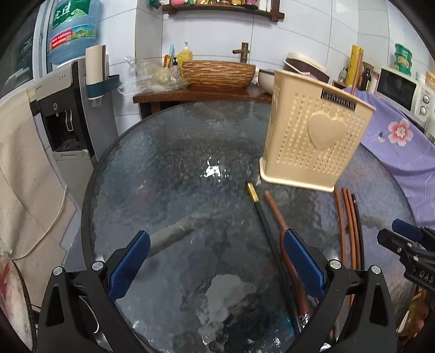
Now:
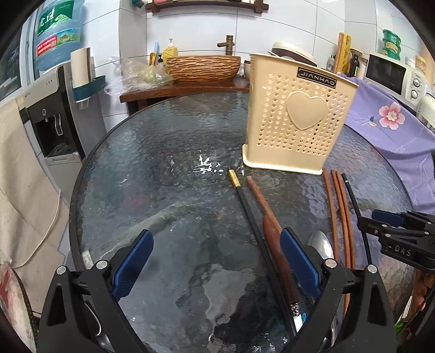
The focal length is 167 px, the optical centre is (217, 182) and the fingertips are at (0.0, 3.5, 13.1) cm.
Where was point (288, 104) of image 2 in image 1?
[310, 125]
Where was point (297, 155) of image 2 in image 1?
[312, 173]
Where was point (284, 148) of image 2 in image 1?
[301, 166]
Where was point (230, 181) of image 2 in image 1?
[248, 195]
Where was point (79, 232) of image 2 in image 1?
[92, 237]
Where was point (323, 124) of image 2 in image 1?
[339, 144]
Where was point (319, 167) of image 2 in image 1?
[332, 184]
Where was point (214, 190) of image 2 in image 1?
[232, 203]
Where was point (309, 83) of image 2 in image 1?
[331, 105]
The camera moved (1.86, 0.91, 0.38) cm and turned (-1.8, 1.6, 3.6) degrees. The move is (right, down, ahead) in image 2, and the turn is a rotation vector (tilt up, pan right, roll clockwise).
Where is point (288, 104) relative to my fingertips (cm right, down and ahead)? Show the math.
In image 1: (310, 125)
Lens distortion: too large to triangulate
Depth by eye ≈ 16.7 cm
Right of the camera ≈ 8.4 cm
Down from the camera ≈ -9.1 cm
From the fingertips = (right, down, depth) - fingertips = (8.4, -9.1, 16.7) - (0.0, 3.5, 13.1) = (8.4, -12.6, 3.6) cm
Between the fingers? no
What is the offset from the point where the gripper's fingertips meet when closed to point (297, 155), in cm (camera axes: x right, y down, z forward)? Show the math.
In image 1: (312, 173)
Lens distortion: too large to triangulate
Depth by eye ≈ 21.8 cm
Right of the camera ≈ 11.5 cm
Down from the camera ≈ -3.9 cm
From the fingertips = (right, down, depth) - fingertips = (11.5, -3.9, 21.8) - (0.0, 3.5, 13.1) = (11.5, -7.4, 8.7) cm
Between the fingers? no
